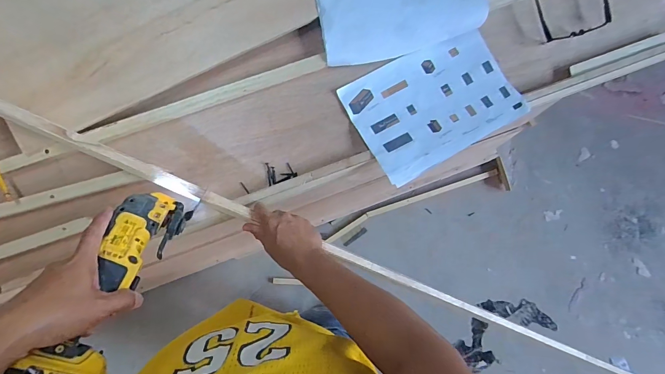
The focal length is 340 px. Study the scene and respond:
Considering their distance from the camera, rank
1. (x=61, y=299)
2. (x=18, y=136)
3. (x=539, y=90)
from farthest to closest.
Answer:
(x=539, y=90), (x=18, y=136), (x=61, y=299)

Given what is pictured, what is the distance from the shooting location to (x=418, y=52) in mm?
640

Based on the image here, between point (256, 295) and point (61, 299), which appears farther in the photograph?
point (256, 295)

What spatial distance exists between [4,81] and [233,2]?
39.8cm

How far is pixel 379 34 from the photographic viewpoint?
61.6cm

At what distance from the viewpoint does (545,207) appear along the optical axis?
1.406m

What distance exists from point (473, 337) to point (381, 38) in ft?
3.873

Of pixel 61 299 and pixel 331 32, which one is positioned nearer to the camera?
pixel 61 299

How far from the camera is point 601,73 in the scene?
2.165ft

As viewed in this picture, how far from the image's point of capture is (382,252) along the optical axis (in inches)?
56.07

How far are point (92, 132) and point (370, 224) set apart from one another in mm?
1051

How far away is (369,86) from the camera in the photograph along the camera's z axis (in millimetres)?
635

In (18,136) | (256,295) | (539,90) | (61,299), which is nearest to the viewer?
(61,299)

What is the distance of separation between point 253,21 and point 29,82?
0.384 metres

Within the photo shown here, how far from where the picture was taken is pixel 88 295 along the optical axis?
363 mm

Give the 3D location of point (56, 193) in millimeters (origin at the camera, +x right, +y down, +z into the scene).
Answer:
(-473, 12, 564)

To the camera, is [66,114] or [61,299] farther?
[66,114]

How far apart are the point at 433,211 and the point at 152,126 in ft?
3.619

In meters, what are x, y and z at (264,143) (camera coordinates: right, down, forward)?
(-0.127, -0.079, 0.620)

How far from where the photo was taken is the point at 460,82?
0.640 meters

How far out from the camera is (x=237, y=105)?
0.616m

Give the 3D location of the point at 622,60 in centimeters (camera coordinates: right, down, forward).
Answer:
(55.4, -24.1, 66.1)

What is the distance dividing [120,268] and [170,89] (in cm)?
32.7
